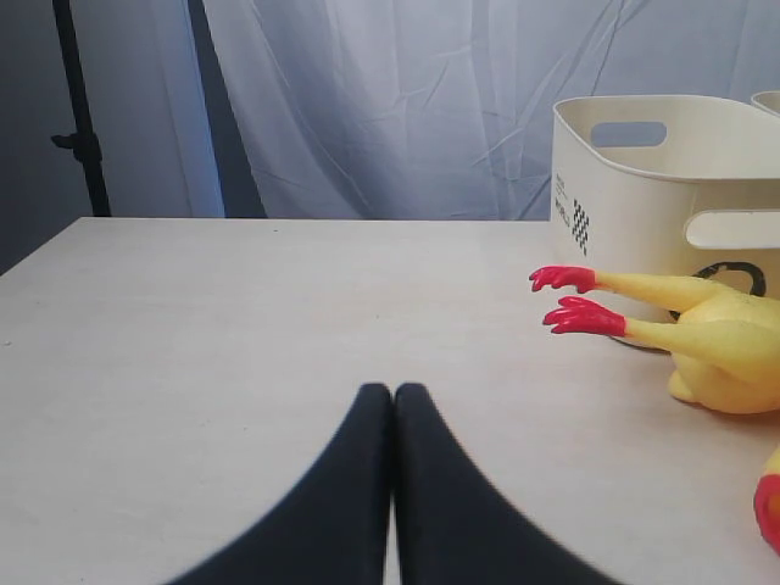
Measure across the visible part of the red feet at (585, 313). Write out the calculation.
True span ≈ 2.0 cm
Edges: (584, 332), (586, 299)
Span in the image = √((586 − 584)² + (332 − 299)²) = 33 px
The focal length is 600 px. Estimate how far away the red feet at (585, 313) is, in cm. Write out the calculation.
Distance from the camera = focal length × true span ÷ span in the image = 600 × 2.0 ÷ 33 = 36.4 cm
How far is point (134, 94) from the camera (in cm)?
101.0
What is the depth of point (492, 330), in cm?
49.4
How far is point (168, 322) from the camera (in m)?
0.516
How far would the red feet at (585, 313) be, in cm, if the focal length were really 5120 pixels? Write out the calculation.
Distance from the camera = focal length × true span ÷ span in the image = 5120 × 2.0 ÷ 33 = 310.3 cm
